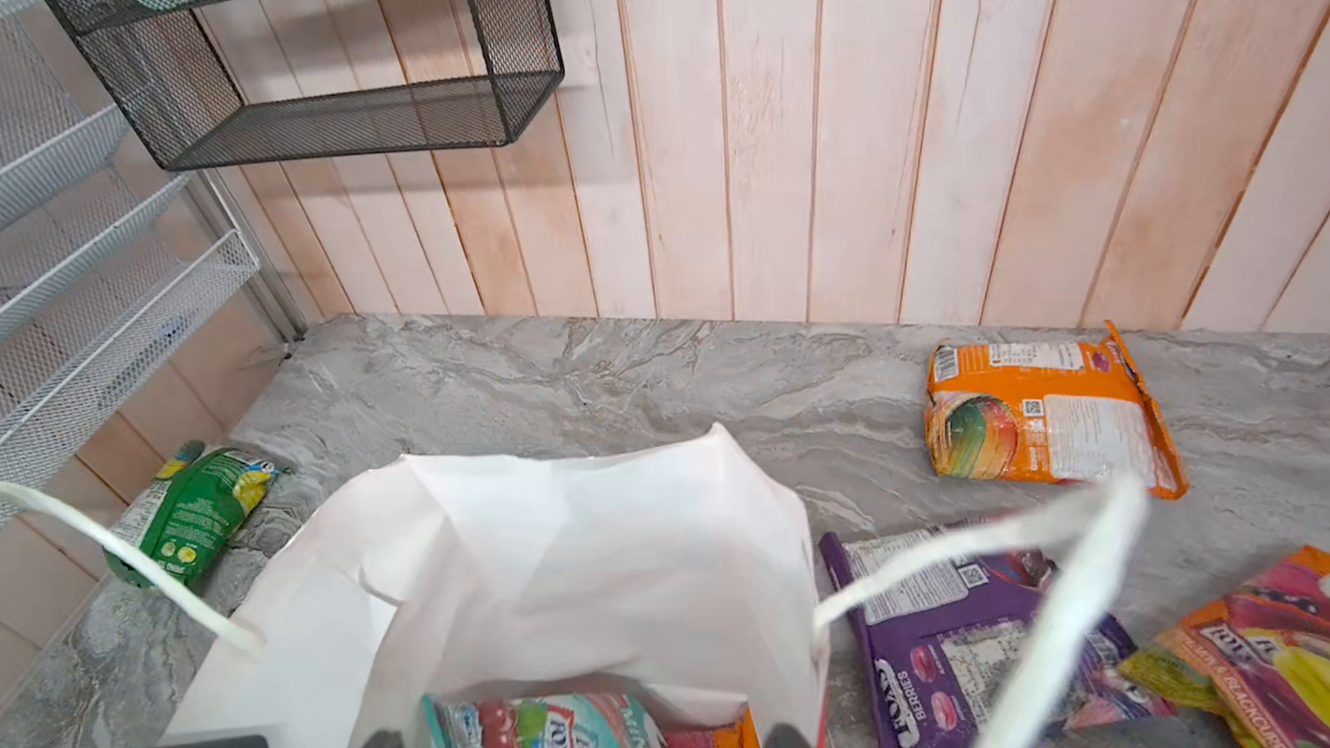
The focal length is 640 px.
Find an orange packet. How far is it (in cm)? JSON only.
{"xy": [1041, 410], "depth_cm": 45.2}
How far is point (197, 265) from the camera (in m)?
0.613
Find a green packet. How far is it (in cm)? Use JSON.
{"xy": [207, 489], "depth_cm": 58.4}
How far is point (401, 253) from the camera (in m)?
0.719
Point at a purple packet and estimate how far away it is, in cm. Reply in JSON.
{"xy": [940, 632], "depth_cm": 37.1}
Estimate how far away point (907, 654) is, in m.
0.369
